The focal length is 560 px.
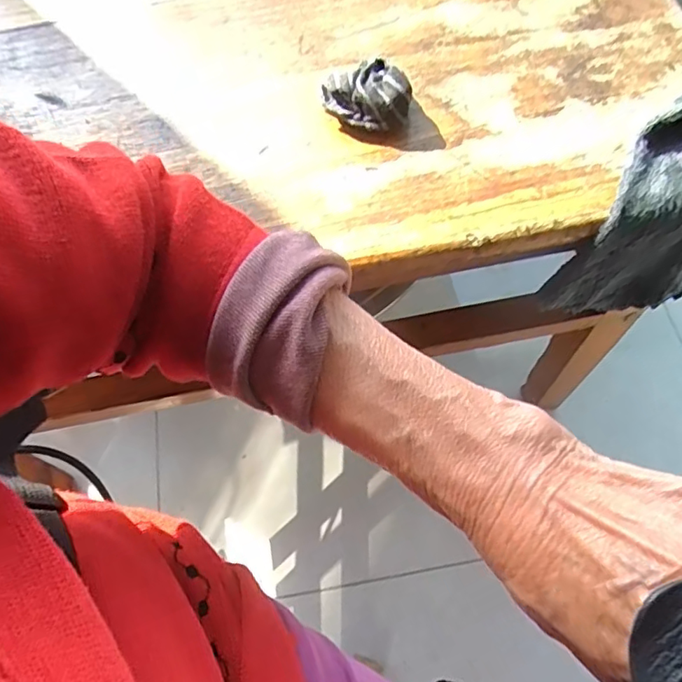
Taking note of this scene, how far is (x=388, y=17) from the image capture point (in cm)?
46.7

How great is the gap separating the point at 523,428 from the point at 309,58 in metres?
0.366

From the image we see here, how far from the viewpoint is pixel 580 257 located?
37.6cm

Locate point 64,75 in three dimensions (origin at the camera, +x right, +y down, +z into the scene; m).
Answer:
(-0.218, -0.210, 0.442)

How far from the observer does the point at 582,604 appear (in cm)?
17.2

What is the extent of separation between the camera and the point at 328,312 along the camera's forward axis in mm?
221

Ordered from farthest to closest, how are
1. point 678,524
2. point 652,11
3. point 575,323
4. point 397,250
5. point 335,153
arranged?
point 575,323, point 652,11, point 335,153, point 397,250, point 678,524

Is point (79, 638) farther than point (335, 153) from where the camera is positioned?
No

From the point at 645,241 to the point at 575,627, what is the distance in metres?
0.289

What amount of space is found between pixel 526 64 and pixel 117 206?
364mm

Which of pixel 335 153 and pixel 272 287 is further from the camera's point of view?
pixel 335 153

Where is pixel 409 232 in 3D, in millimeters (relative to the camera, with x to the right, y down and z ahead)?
(45, -71, 365)

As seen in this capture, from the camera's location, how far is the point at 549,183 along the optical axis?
378mm

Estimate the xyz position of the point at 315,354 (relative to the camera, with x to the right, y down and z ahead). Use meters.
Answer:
(-0.010, 0.005, 0.210)

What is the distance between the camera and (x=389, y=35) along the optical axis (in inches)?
17.92

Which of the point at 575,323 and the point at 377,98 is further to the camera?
the point at 575,323

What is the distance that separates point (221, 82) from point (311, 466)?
52.2 centimetres

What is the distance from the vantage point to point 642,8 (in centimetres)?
45.4

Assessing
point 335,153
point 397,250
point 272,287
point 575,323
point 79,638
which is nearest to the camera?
point 79,638

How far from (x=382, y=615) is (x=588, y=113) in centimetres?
58.9

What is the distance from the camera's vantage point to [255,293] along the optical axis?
0.214 metres

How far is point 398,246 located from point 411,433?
180 millimetres

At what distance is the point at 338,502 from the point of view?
0.767m
